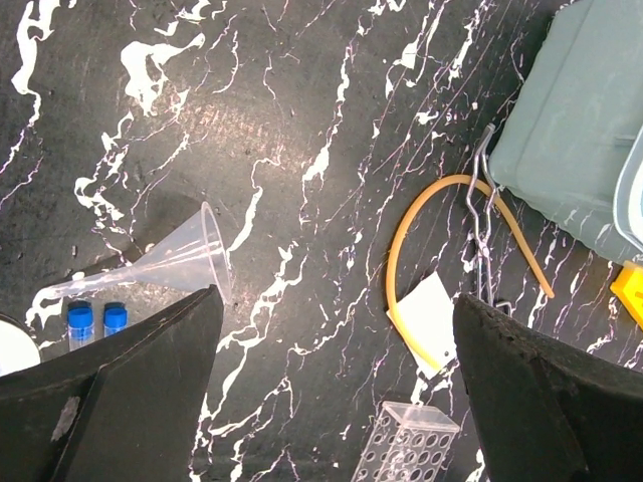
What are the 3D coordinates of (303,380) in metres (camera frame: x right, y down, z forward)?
(-0.014, 0.115, 0.359)

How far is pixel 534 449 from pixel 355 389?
0.32 metres

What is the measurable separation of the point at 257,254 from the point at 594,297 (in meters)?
0.45

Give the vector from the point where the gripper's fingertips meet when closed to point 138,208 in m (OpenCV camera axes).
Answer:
(-0.116, -0.039, 0.121)

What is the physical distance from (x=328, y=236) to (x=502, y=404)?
0.787ft

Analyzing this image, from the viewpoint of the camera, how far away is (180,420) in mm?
113

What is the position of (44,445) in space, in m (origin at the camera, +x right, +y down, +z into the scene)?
(-0.040, 0.029, 0.063)

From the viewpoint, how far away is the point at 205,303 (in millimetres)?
134

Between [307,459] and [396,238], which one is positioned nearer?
[396,238]

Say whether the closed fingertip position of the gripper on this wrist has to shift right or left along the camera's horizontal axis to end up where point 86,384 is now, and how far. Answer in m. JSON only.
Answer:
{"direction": "left", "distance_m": 0.044}

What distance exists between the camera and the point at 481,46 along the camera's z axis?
1.160 feet

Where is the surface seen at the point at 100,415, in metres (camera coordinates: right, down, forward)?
(-0.039, 0.031, 0.077)

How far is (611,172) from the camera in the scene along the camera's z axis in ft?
0.89

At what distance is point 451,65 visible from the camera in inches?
13.57

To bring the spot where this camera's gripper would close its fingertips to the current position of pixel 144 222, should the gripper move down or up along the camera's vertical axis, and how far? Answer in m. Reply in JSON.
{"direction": "up", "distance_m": 0.031}

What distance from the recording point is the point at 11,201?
0.24 meters

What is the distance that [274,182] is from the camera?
0.999ft

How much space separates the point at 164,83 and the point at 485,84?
0.851 ft

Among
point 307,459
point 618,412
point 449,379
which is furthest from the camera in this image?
point 449,379

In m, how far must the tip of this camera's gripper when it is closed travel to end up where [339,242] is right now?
0.19

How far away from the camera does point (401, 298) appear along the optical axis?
0.38 meters

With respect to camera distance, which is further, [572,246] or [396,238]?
[572,246]

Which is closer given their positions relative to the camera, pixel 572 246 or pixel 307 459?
pixel 307 459

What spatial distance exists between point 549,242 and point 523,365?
423 millimetres

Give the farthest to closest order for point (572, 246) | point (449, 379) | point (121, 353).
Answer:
point (572, 246)
point (449, 379)
point (121, 353)

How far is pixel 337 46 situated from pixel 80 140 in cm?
17.3

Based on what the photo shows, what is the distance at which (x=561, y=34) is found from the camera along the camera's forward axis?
358mm
